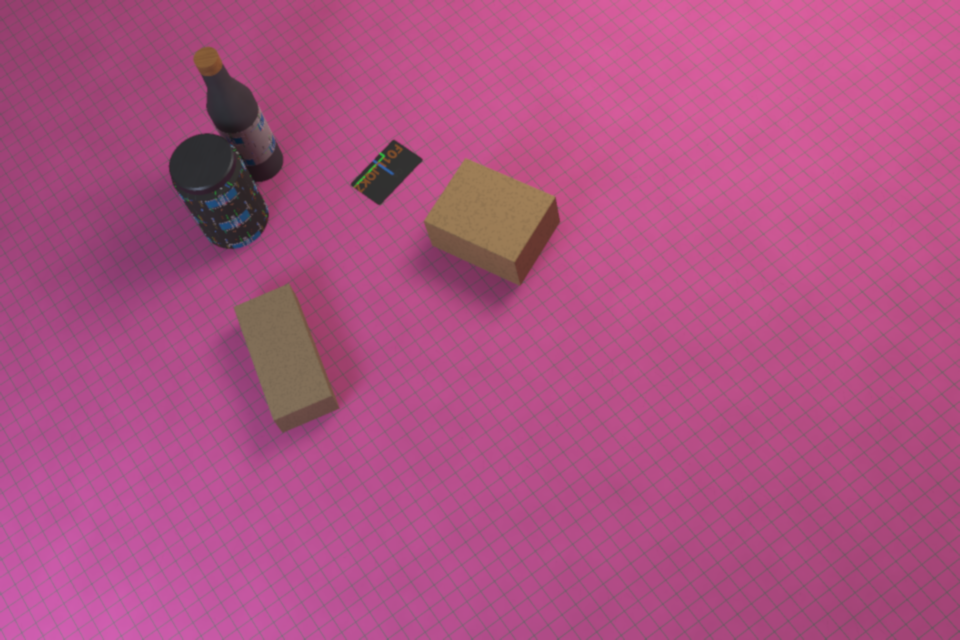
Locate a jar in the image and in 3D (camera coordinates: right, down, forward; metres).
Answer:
(218, 190), at (-0.313, -0.155, 1.664)

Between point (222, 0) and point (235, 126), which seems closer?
point (235, 126)

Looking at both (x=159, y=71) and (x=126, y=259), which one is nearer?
(x=126, y=259)

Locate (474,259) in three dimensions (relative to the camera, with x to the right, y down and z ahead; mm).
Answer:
(-7, -74, 1703)

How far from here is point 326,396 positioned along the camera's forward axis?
5.329 ft

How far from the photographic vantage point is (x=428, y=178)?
1.78 m

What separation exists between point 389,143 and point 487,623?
64.7 cm

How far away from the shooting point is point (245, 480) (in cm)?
163.8

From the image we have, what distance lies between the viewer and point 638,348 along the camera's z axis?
64.52 inches

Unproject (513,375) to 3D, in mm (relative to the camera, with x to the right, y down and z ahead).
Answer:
(40, 66, 1647)

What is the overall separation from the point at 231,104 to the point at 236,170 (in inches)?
3.19

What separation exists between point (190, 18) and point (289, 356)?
1.926 ft

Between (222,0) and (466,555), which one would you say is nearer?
(466,555)

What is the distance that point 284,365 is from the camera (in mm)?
1650

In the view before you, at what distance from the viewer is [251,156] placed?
176.6 centimetres

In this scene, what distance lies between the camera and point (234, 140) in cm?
173.2

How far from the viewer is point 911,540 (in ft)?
4.90

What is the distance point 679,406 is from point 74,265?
80.1cm
